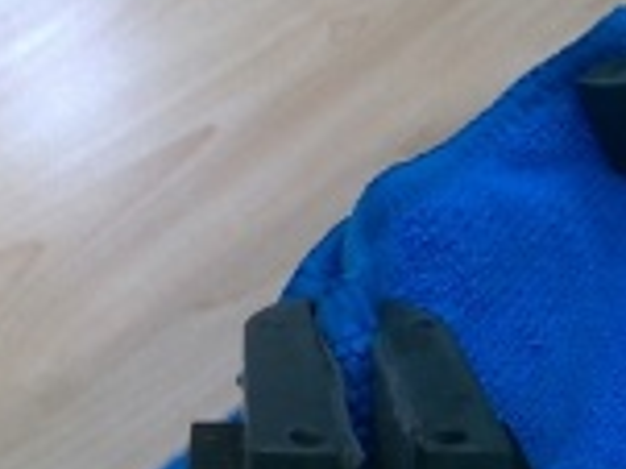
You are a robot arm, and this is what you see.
Query: Distance from camera to the surface at (391, 226): does it exceed 6 in? Reply YES or NO.
Result: NO
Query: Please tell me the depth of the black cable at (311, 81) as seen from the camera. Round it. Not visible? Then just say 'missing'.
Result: missing
Query: Measure the surface at (134, 118) to the surface at (458, 309), straight line. Round it.
Result: 8 in
Query: Is it the blue cloth at (611, 305) or the surface at (196, 325) that's closer to the camera? Not visible? Then just say 'missing'.
Result: the blue cloth at (611, 305)
